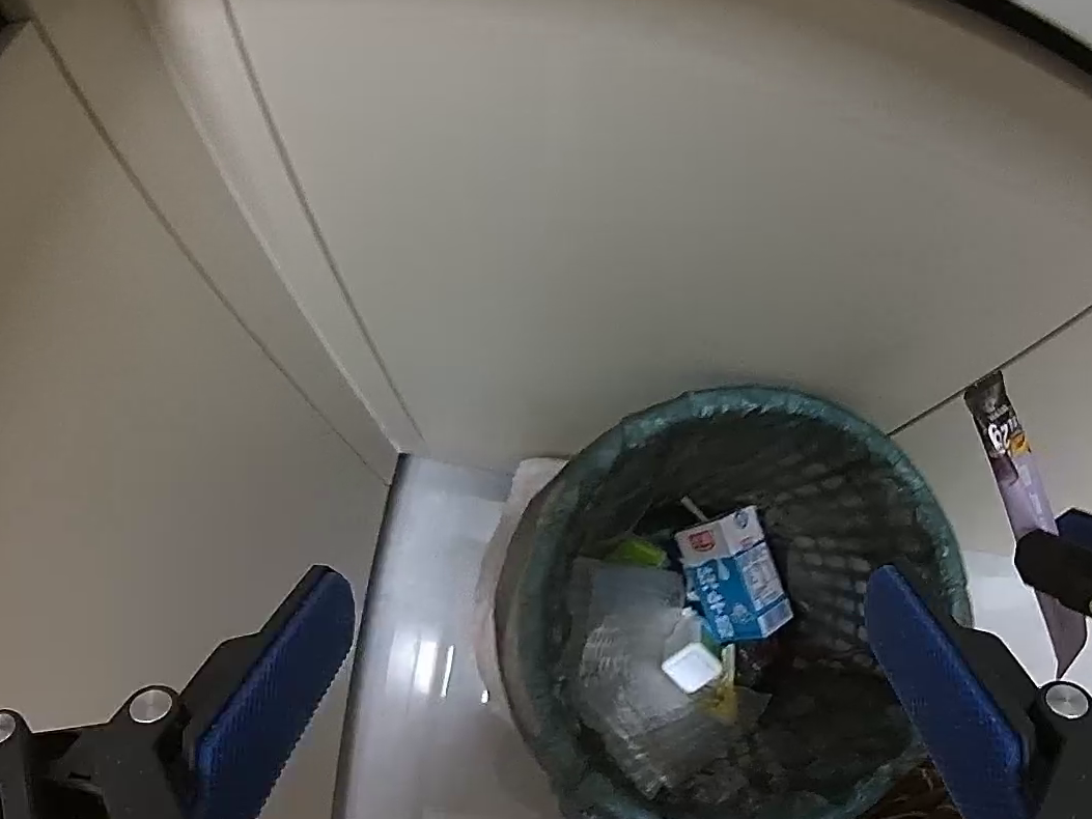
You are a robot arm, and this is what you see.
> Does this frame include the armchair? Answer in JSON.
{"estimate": false}
